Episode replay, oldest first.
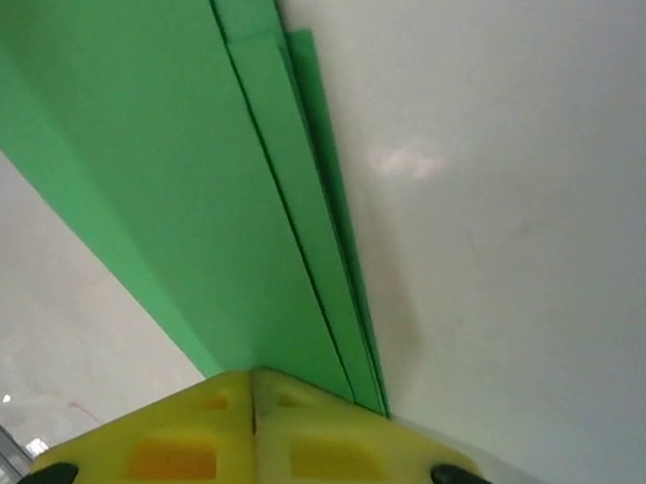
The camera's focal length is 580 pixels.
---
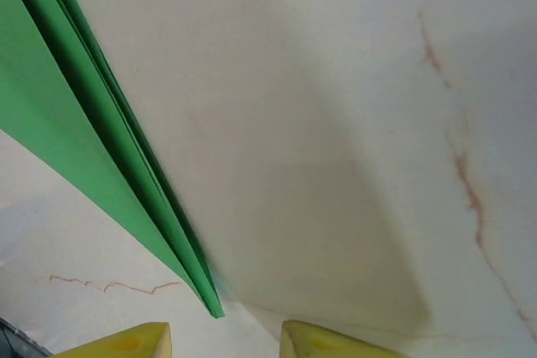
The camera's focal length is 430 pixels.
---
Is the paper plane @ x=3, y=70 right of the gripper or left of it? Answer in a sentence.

The lateral correction needed for the paper plane @ x=3, y=70 is to the left.

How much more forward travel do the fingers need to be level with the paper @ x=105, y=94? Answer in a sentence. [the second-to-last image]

The remaining forward travel before the fingers are even with the paper @ x=105, y=94 is 18 mm.

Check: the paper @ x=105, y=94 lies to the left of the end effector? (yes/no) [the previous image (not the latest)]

Yes

